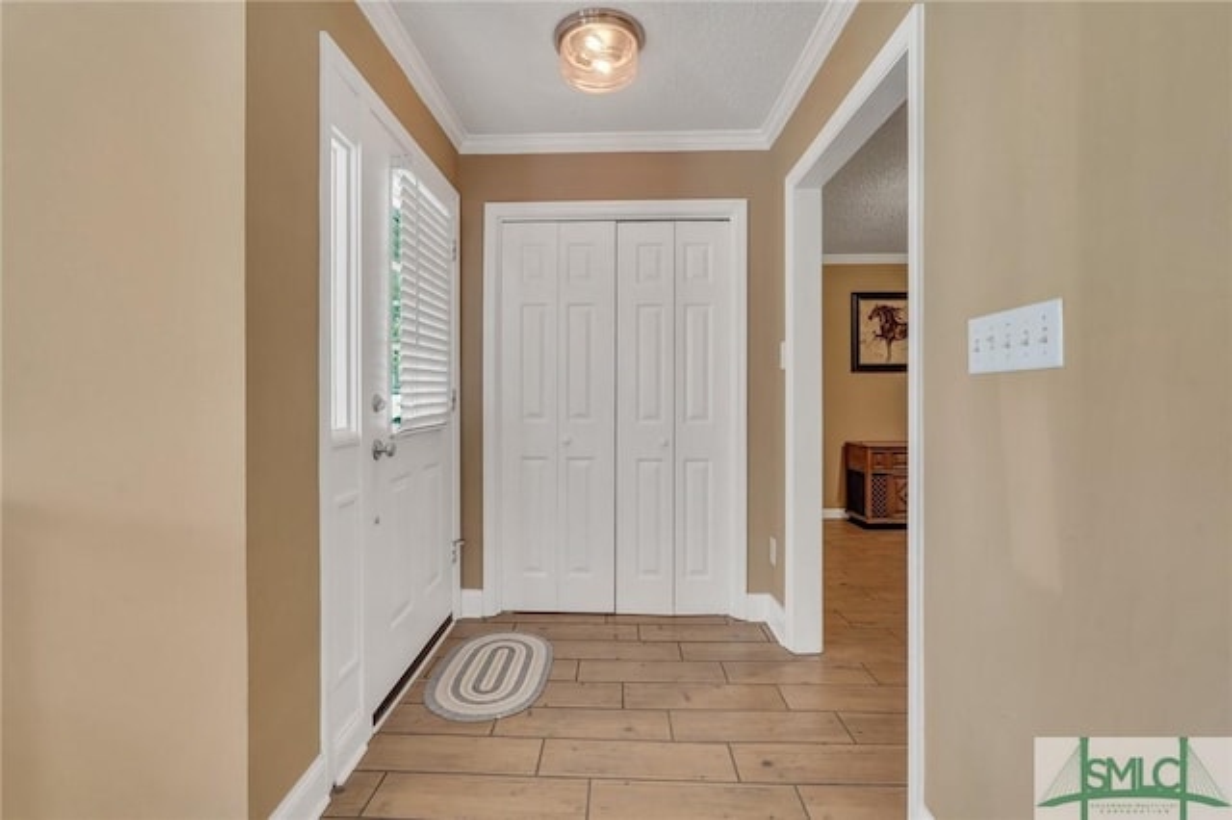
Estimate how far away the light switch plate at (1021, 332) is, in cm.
105.3
